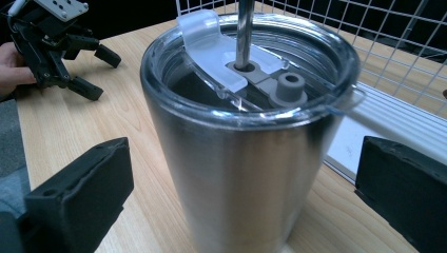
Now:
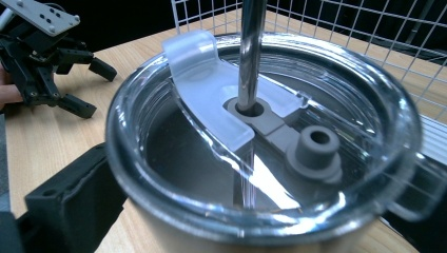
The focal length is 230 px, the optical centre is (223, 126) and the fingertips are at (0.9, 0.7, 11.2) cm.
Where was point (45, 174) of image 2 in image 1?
[58, 149]
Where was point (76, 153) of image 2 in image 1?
[86, 131]
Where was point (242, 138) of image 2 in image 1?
[239, 84]
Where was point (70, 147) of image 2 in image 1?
[79, 125]
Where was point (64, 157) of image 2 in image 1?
[75, 134]
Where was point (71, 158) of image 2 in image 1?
[81, 135]
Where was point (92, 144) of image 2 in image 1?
[100, 124]
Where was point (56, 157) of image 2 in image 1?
[67, 134]
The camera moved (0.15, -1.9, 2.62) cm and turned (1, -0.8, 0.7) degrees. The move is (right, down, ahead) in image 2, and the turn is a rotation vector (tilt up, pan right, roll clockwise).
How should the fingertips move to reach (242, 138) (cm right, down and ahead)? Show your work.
Match in image 1: (239, 84)
Lens distortion: small
Corrected for the turn = (239, 84) rotated by (-1, 0.8, -0.7) degrees = (242, 88)
Parallax in y = 88 − 138 = -50 px
Pixels from centre = 88 − 126 = -38 px
Depth = (focal length × move down − pixels from centre × move ahead) / parallax = (230 × (-1.9) − (-38) × 2.62) / (-50) = (-437 − (-99.56)) / (-50) = -337.44 / (-50) = 6.7 cm
Right of the camera = (x − centre x) × depth / focal length = (242 − 223) × 6.7 / 230 = 0.6 cm
Down from the camera = (y − centre y) × depth / focal length = (138 − 126) × 6.7 / 230 = 0.3 cm
Offset = (right, down, depth) − fingertips = (0.6, 0.3, 6.7) − (0.9, 0.7, 11.2) = (-0.3, -0.4, -4.5) cm
Between the fingers? maybe
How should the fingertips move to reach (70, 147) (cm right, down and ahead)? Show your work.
Match in image 1: (79, 125)
Lens distortion: small
Corrected for the turn = (79, 125) rotated by (-1, 0.8, -0.7) degrees = (83, 131)
Parallax in y = 131 − 147 = -16 px
Pixels from centre = 131 − 126 = 5 px
Depth = (focal length × move down − pixels from centre × move ahead) / parallax = (230 × (-1.9) − 5 × 2.62) / (-16) = (-437 − 13.1) / (-16) = -450.1 / (-16) = 28.1 cm
Right of the camera ≈ -18.9 cm
Down from the camera ≈ 2.6 cm
Offset = (right, down, depth) − fingertips = (-18.9, 2.6, 28.1) − (0.9, 0.7, 11.2) = (-19.8, 1.9, 16.9) cm
Between the fingers? no
